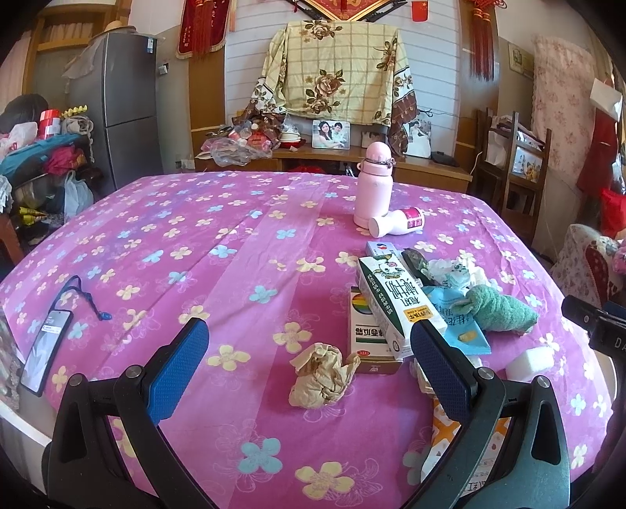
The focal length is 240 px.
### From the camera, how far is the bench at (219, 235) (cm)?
About 43.5 centimeters from the camera.

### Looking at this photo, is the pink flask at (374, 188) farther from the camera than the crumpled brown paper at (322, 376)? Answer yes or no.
Yes.

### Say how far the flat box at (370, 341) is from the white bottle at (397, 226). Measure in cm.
approx 26.8 centimeters

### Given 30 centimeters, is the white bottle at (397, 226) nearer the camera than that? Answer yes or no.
No.

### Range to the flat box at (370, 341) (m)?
It's 0.217 meters away.

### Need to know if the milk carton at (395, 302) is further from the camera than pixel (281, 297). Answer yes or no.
No.

